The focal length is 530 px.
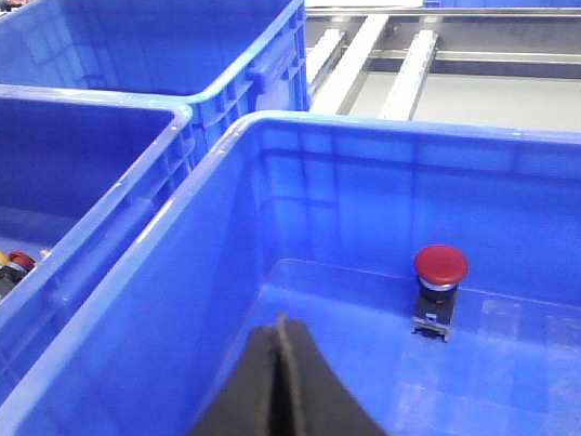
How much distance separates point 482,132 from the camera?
365mm

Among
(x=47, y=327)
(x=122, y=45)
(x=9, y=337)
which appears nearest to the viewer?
(x=9, y=337)

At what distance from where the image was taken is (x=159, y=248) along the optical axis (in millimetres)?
324

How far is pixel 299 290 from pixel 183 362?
142 millimetres

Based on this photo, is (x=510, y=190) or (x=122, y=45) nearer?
(x=510, y=190)

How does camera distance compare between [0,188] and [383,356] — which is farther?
[0,188]

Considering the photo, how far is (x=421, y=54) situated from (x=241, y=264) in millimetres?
573

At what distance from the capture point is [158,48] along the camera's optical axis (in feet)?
2.477

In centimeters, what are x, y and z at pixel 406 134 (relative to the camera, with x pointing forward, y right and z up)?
(38.0, 8.2, 5.9)

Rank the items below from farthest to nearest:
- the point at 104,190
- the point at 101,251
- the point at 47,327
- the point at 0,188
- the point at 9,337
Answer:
1. the point at 0,188
2. the point at 104,190
3. the point at 101,251
4. the point at 47,327
5. the point at 9,337

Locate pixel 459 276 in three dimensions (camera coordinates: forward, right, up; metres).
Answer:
(0.377, 0.118, -0.041)

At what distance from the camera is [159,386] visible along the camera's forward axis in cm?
33.6

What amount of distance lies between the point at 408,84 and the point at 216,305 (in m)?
0.522

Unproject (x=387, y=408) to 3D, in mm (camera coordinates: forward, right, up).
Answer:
(381, 69, -135)

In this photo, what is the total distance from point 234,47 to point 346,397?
679 millimetres

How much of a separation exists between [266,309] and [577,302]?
24.6 cm

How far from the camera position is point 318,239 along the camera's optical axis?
0.476 m

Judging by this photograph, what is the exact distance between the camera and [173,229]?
33.6 centimetres

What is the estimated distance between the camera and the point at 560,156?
35.2 centimetres

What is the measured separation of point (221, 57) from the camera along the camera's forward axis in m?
0.726

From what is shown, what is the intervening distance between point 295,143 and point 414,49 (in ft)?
1.768

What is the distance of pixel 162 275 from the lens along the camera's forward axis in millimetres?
329

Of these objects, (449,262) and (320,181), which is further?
(320,181)
